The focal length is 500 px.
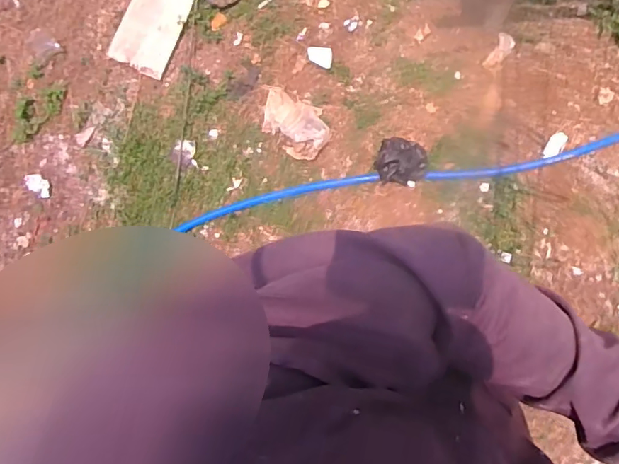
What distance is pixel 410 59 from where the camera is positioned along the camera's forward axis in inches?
59.86

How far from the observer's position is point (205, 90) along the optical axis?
162.1cm

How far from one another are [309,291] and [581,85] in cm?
147.2

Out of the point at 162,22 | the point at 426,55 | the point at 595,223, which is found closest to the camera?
the point at 595,223

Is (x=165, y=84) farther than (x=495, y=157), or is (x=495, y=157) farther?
(x=165, y=84)

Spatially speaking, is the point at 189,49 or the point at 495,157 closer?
the point at 495,157

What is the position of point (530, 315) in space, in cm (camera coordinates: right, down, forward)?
(15.3, 5.8, 34.5)

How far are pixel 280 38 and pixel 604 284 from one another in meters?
1.192

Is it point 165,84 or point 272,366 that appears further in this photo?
point 165,84

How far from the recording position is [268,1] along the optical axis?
158.8 cm

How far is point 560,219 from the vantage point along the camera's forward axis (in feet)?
4.595

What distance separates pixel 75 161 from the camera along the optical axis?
5.552 ft

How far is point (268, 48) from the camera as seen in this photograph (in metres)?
1.579

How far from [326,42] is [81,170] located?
927 millimetres

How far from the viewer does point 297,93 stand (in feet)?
5.018

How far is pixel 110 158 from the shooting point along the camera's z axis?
5.452 ft

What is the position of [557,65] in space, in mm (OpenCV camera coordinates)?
(722, -485, 1445)

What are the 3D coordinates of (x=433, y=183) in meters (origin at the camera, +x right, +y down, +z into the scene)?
(0.369, -0.145, 1.485)

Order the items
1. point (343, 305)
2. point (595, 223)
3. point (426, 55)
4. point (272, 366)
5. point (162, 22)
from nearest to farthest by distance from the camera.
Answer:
point (272, 366)
point (343, 305)
point (595, 223)
point (426, 55)
point (162, 22)

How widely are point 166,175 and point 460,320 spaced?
141.8 centimetres

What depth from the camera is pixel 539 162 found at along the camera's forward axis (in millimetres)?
1415

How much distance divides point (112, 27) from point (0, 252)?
872 millimetres
